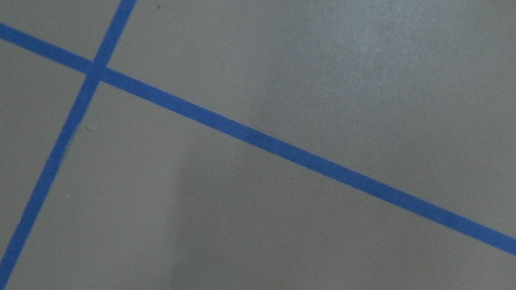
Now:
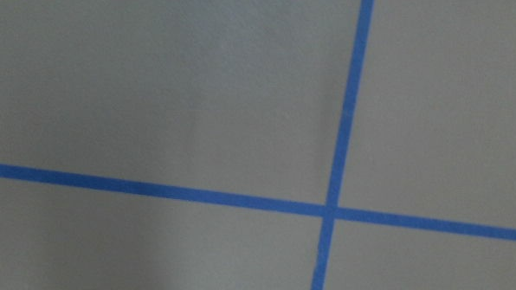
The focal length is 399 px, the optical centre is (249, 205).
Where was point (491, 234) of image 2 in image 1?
out of view
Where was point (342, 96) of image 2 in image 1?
out of view
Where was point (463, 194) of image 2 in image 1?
out of view
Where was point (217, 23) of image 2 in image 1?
out of view
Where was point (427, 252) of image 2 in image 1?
out of view
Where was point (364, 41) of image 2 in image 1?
out of view
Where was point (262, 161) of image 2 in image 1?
out of view
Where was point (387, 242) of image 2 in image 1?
out of view
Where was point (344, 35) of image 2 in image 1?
out of view
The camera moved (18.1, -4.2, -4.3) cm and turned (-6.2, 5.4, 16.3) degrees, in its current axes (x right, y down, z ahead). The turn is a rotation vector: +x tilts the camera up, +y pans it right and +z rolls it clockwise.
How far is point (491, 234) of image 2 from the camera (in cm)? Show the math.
In image 1: out of view, so can't triangulate
Depth by eye ≈ 33.0 cm
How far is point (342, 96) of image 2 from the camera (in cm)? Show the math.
In image 1: out of view, so can't triangulate
Depth by eye ≈ 30.9 cm
